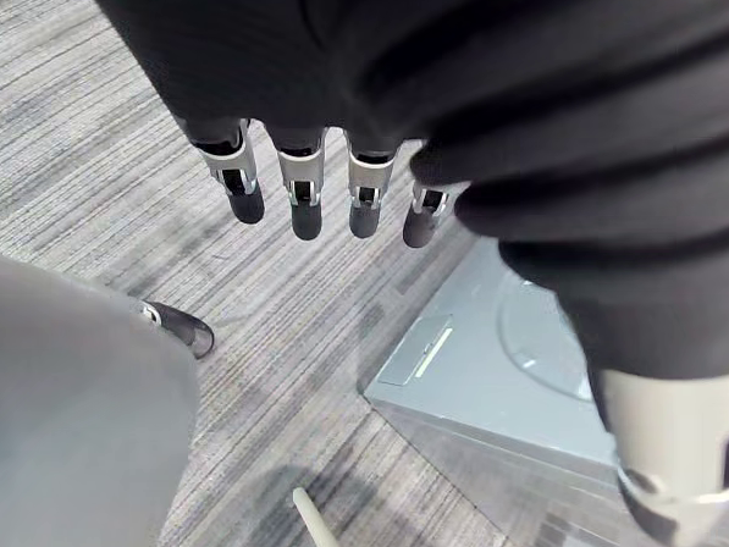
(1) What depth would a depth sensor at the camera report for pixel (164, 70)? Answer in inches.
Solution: 2.5 in.
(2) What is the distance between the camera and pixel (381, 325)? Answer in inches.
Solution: 27.5 in.
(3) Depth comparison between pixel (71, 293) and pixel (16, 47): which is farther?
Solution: Pixel (16, 47).
